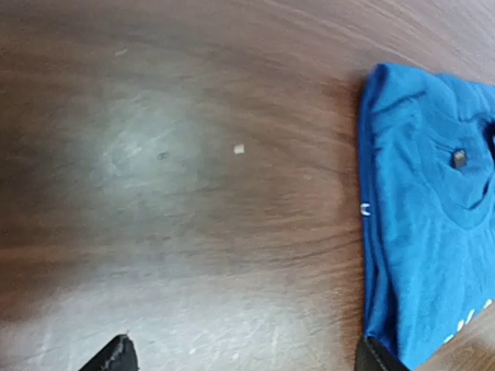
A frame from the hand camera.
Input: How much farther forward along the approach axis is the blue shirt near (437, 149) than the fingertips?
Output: Around 17.0 cm forward.
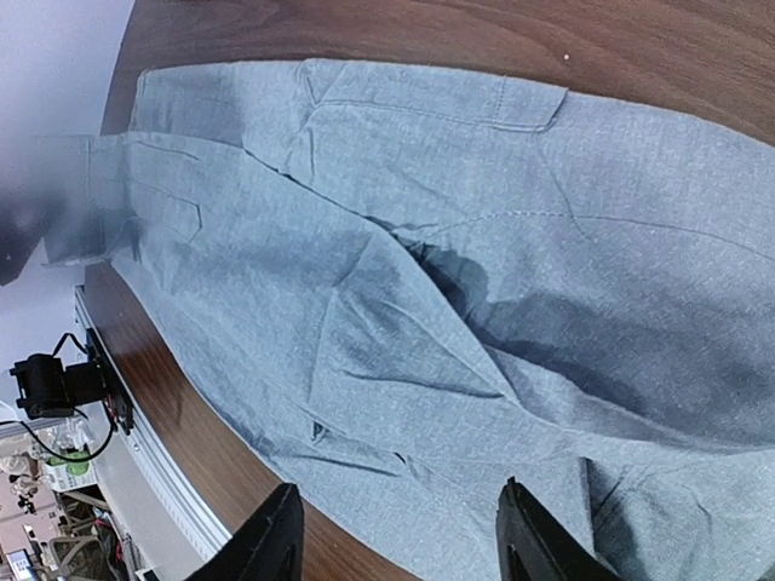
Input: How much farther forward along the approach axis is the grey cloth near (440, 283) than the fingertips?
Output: Around 8.4 cm forward.
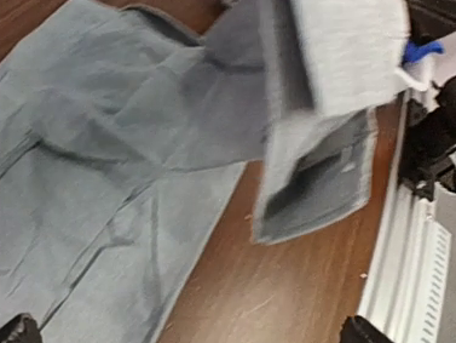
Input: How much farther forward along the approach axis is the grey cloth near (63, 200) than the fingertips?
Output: Around 20.7 cm forward.
